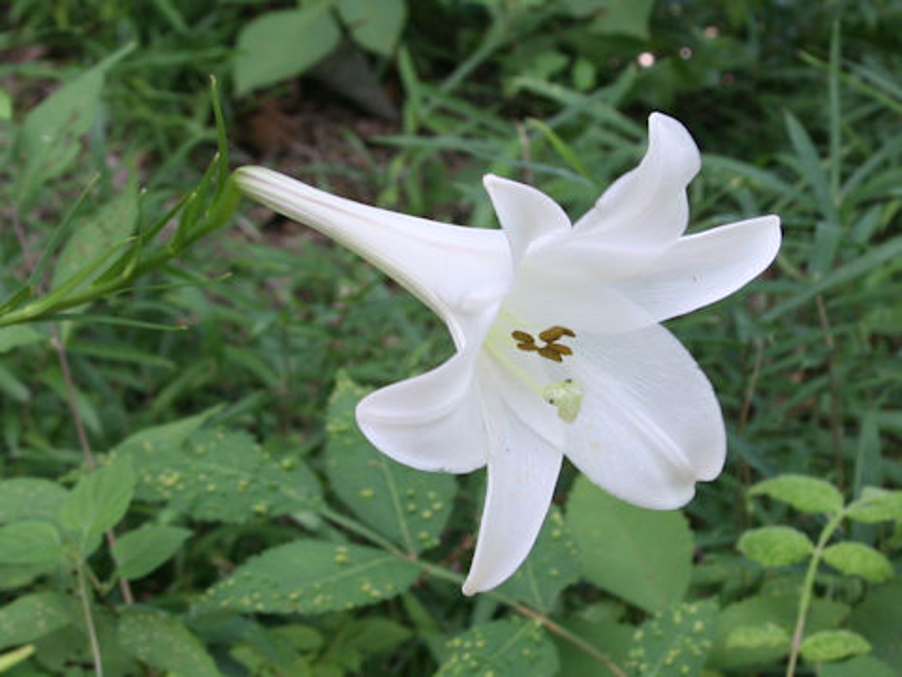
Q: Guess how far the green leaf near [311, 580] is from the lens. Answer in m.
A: Approximately 0.461 m.
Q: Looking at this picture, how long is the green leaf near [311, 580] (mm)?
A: It's about 60 mm long.
